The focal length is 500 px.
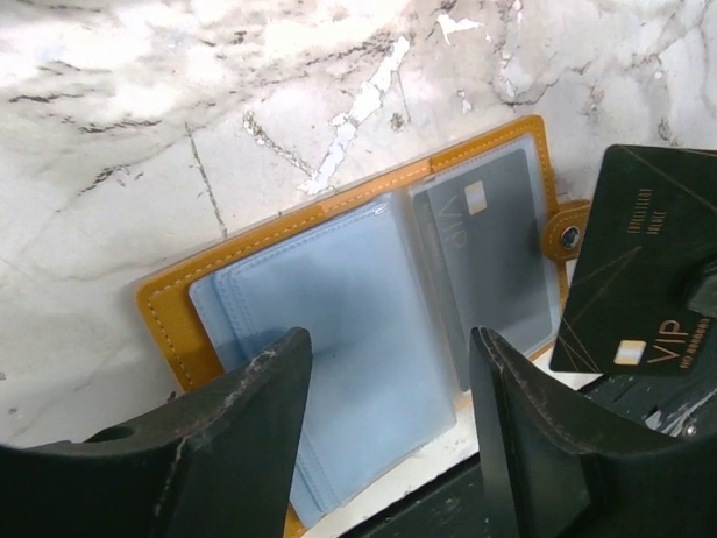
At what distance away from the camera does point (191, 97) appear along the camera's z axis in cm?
13.8

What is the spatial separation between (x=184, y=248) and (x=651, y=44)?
22.9cm

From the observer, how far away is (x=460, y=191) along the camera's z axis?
179mm

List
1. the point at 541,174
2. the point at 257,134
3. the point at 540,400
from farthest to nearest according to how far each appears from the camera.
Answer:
the point at 541,174 → the point at 257,134 → the point at 540,400

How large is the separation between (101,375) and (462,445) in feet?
0.478

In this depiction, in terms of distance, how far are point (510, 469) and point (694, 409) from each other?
0.313m

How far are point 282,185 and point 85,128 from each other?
0.051 meters

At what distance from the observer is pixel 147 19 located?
0.425 feet

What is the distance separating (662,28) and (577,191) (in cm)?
9.5

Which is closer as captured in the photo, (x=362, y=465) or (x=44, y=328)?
(x=44, y=328)

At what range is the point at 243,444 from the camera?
9.2 cm

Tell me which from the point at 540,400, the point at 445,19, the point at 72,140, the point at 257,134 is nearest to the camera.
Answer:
the point at 540,400

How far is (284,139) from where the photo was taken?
15.2 centimetres

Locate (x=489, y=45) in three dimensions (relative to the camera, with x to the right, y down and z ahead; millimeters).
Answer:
(48, -82, 181)

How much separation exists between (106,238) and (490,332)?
10.2 cm

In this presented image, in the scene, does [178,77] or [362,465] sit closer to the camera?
[178,77]

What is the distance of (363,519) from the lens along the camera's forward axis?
19.8 centimetres

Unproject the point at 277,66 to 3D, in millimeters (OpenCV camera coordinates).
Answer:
(-22, -57, 146)

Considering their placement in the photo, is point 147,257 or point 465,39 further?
point 465,39

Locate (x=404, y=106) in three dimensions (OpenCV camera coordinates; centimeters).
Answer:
(1.6, -5.4, 16.9)

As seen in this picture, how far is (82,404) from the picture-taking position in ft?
0.460

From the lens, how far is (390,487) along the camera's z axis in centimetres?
20.1

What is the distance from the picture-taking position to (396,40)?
0.162 m
